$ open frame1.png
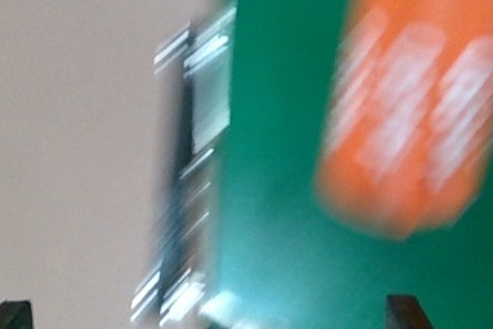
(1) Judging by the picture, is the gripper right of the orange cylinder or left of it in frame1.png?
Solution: left
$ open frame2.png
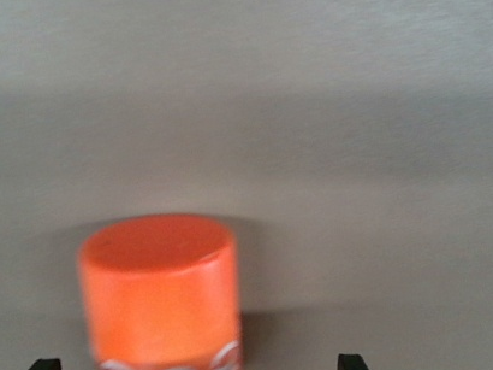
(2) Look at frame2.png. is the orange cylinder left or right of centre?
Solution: left
